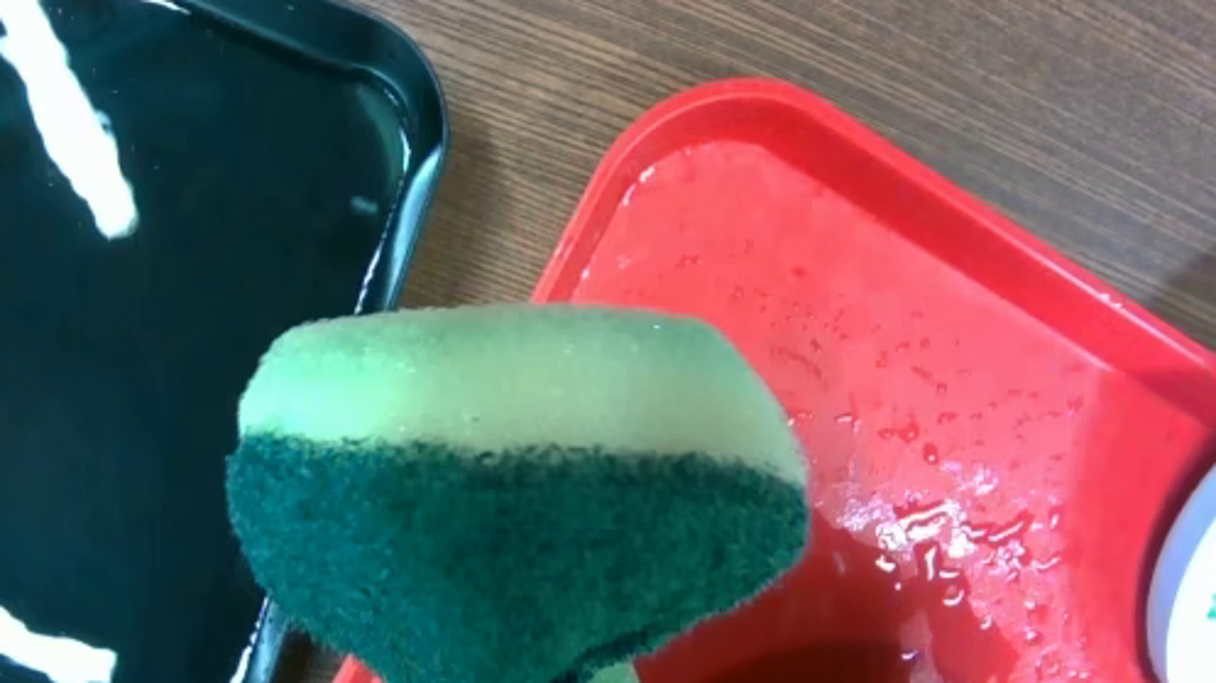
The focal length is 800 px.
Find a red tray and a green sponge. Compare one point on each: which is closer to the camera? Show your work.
Red tray: at (1019, 419), depth ≈ 26.2 cm
Green sponge: at (517, 468), depth ≈ 6.8 cm
Comparison: 6.8 < 26.2
Closer: green sponge
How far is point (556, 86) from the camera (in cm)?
22.3
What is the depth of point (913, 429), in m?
0.258
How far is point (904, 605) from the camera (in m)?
0.272
